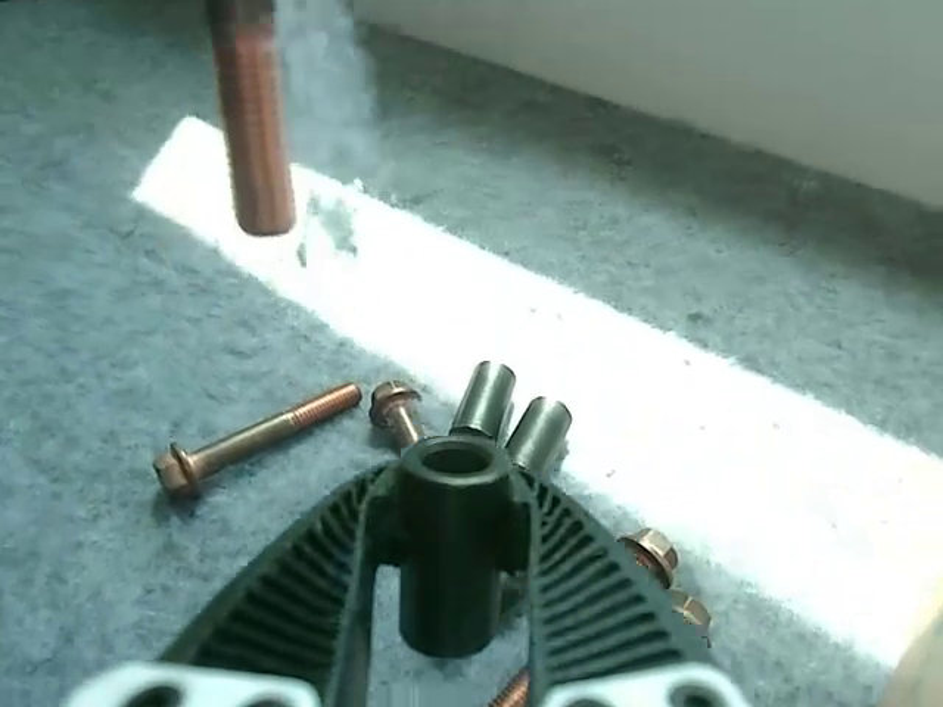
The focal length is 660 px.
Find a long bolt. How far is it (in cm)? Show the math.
Position in the image: (258, 433)
Opposite edges: (159, 478), (330, 419)
Span in the image = √((330 − 159)² + (478 − 419)²) = 181 px
True span ≈ 6.1 cm
Depth = focal length × true span ÷ span in the image = 660 × 6.1 ÷ 181 = 22.2 cm
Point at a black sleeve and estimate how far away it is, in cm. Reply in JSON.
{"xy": [450, 566], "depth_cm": 11.4}
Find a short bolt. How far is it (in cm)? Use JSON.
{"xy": [395, 405], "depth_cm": 24.3}
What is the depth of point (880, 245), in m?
0.353
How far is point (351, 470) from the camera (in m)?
0.236
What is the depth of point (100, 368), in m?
0.264
